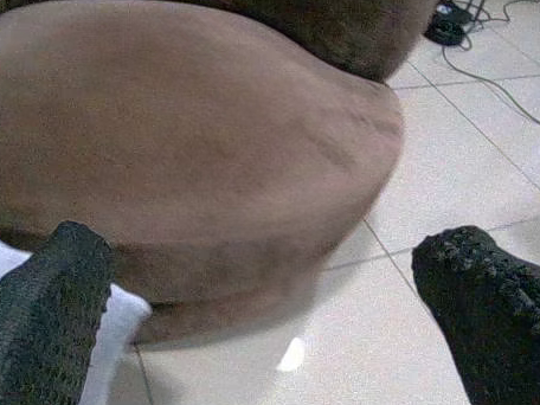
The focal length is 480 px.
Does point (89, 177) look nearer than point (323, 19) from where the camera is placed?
Yes

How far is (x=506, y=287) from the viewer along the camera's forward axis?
0.08 m

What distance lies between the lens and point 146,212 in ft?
1.69

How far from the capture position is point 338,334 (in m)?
0.89

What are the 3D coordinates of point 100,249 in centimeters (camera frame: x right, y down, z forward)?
(-3.5, 1.0, 9.5)

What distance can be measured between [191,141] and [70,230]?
0.48m

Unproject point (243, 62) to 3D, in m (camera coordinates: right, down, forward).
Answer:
(-0.040, -0.203, 0.707)

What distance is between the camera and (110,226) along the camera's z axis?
1.651 feet

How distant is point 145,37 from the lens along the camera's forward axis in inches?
27.53

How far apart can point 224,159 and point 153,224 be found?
4.48 inches

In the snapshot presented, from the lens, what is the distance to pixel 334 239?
0.71 m

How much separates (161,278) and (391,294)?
1.834ft

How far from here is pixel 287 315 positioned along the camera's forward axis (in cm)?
89.1

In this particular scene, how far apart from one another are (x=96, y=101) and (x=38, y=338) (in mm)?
549

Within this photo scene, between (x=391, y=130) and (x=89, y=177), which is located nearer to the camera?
(x=89, y=177)

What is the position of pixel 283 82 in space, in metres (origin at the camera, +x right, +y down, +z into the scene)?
(0.017, -0.170, 0.697)

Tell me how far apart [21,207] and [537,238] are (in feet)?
3.69

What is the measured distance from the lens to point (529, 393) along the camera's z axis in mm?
73

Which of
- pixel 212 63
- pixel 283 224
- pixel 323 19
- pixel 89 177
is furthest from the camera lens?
pixel 323 19

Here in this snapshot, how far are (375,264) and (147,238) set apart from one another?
0.62 metres

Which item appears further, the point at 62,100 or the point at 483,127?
the point at 483,127

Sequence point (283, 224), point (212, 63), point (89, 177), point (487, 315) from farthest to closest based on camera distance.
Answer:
point (212, 63) > point (283, 224) > point (89, 177) > point (487, 315)

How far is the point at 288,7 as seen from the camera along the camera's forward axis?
0.82 metres
